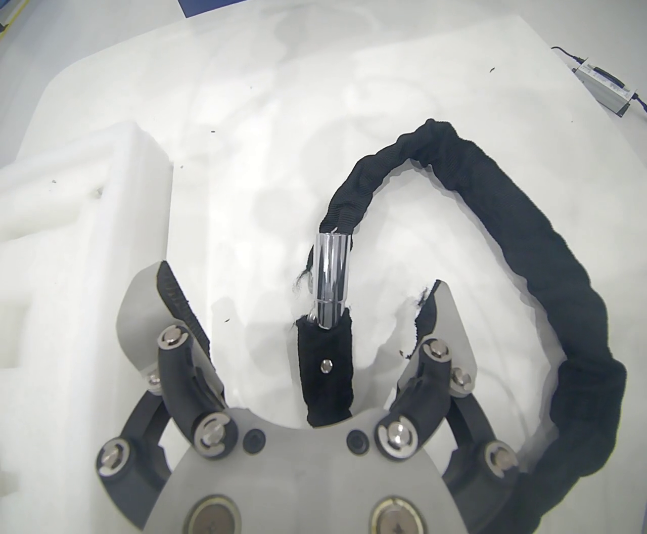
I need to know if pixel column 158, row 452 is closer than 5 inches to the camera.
Yes
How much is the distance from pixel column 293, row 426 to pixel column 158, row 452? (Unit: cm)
8.2 centimetres
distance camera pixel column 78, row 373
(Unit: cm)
11.8 centimetres
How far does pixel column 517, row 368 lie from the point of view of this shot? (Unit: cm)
13.1 centimetres
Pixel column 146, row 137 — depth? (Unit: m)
0.178 metres
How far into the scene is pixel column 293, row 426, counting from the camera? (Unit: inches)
5.4 inches
